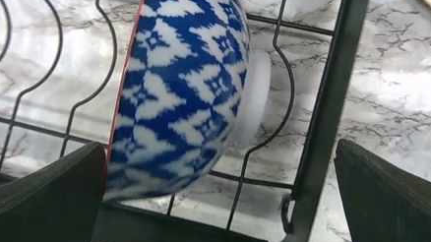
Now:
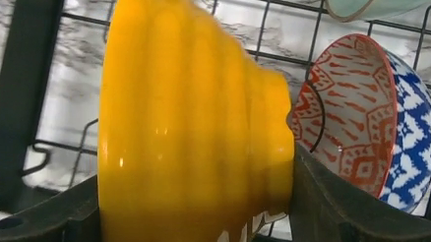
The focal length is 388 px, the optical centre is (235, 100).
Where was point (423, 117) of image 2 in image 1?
[195, 30]
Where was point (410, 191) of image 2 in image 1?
[173, 127]
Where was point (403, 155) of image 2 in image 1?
[149, 75]
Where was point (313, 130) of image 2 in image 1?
hidden
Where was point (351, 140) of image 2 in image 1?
hidden
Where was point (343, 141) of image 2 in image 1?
hidden
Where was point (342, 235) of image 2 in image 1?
on the gripper
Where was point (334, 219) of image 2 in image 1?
on the gripper
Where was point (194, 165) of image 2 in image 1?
out of view
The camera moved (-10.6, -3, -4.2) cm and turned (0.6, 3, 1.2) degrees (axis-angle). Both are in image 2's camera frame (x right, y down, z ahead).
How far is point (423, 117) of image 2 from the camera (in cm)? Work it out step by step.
In image 1: (195, 30)
Lens distortion: small
Corrected for the turn = (195, 30) rotated by (-0.6, -3, -1.2) degrees = (173, 35)
Parallax in x = 173 - 423 = -250 px
Pixels from centre = 173 - 235 = -62 px
Depth = (focal length × move right - pixels from centre × move ahead) / parallax = (388 × (-10.6) - (-62) × (-4.2)) / (-250) = (-4112.8 - 260.4) / (-250) = -4373.2 / (-250) = 17.5 cm
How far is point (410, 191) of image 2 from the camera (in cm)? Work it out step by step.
In image 1: (173, 127)
Lens distortion: small
Corrected for the turn = (173, 127) rotated by (-0.6, -3, -1.2) degrees = (153, 133)
Parallax in x = 153 - 410 = -257 px
Pixels from centre = 153 - 235 = -82 px
Depth = (focal length × move right - pixels from centre × move ahead) / parallax = (388 × (-10.6) - (-82) × (-4.2)) / (-257) = (-4112.8 - 344.4) / (-257) = -4457.2 / (-257) = 17.3 cm
